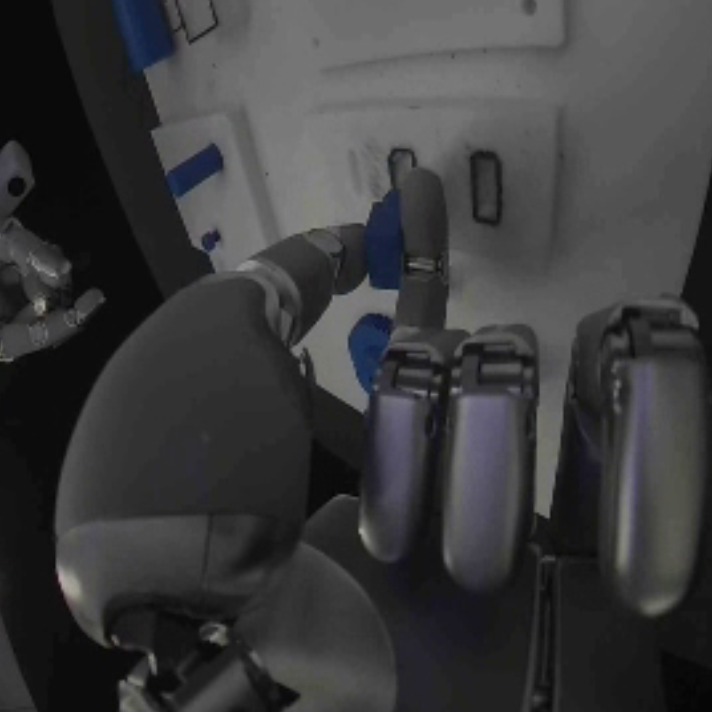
**Which is farther away in this picture, pixel (x=328, y=142) or pixel (x=309, y=30)?**
Pixel (x=328, y=142) is the farther one.

**Say which is more distant from the camera: pixel (x=314, y=19) or pixel (x=362, y=189).**
That's pixel (x=362, y=189).

**Is pixel (x=298, y=86) more distant from the camera than 8 cm?**
yes

**What distance is there between pixel (x=442, y=6) and pixel (x=328, y=142)?**
Looks like 8.1 cm.

**Estimate the camera's range to pixel (x=375, y=27).**
Roughly 11.3 cm.

**what depth is pixel (x=442, y=6) at**
About 9.4 cm from the camera.

